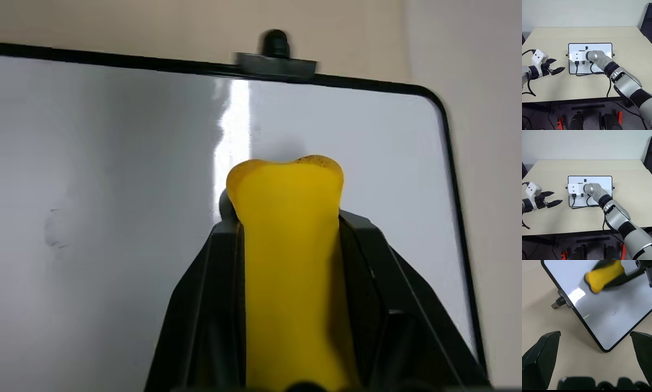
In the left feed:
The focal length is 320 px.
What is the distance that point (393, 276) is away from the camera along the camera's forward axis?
69mm

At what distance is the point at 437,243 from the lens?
116 mm

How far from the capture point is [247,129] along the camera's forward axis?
0.111 metres

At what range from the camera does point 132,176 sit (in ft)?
0.329

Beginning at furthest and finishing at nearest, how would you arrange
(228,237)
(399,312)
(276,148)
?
(276,148)
(228,237)
(399,312)

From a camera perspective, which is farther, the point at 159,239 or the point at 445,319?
the point at 159,239

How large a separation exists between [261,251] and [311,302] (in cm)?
1.8

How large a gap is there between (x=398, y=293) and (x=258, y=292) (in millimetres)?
34

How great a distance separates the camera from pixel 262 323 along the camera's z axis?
8.1 centimetres

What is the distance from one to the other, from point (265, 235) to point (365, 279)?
0.094 ft

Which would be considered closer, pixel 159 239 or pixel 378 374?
pixel 378 374

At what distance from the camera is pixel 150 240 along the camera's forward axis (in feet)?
0.321

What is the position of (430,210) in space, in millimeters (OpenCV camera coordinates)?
(64, 5, 118)

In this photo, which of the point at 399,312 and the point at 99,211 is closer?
the point at 399,312

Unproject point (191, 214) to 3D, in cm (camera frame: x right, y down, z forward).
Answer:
(-2.1, 0.6, 10.2)

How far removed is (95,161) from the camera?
0.324ft

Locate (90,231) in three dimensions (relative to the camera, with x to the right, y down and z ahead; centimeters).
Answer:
(-4.9, 1.1, 9.5)

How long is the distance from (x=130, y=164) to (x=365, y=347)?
3.26 inches

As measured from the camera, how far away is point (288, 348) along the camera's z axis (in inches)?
3.07

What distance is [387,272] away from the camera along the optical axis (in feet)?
0.229

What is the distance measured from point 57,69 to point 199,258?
3.00 inches

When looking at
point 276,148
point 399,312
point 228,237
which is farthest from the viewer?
point 276,148

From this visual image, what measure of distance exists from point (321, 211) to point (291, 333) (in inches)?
1.34
